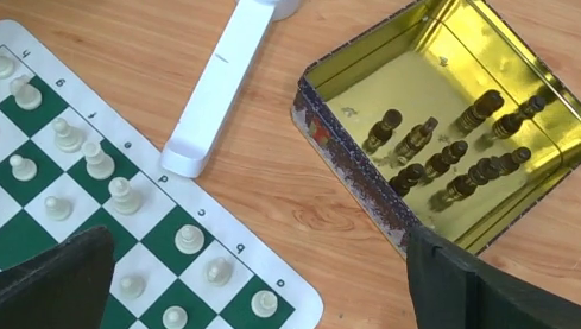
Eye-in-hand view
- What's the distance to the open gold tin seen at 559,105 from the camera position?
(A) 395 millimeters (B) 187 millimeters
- (A)
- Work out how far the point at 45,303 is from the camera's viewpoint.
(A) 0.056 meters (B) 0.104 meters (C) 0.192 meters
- (B)
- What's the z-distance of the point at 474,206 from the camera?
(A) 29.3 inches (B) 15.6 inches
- (B)
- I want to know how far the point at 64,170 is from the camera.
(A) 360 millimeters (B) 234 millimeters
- (A)
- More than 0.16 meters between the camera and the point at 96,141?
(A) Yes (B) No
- (A)
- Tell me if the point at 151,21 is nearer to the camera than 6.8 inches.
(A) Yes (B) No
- (B)
